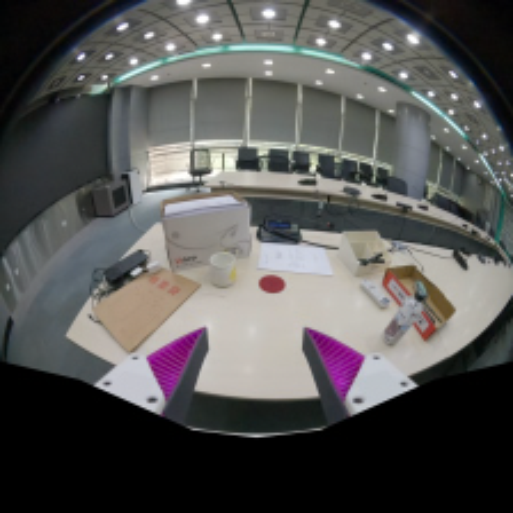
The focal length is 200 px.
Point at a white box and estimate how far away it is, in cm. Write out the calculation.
Pixel: (207, 227)
Endpoints: (166, 236), (248, 223)
Span in the image = sqrt((248 - 166)**2 + (236 - 223)**2) = 83 px
Physical span ~ 29.5 cm
Depth = focal length * physical span / span in the image = 200 * 29.5 / 83 = 71.1 cm
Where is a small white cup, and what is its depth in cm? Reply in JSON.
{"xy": [223, 269], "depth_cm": 61.9}
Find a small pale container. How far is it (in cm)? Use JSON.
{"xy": [397, 328], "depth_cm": 42.6}
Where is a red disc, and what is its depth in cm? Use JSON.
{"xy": [273, 287], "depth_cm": 67.4}
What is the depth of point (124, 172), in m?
3.22
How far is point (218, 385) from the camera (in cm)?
37.2
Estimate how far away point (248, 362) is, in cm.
43.2
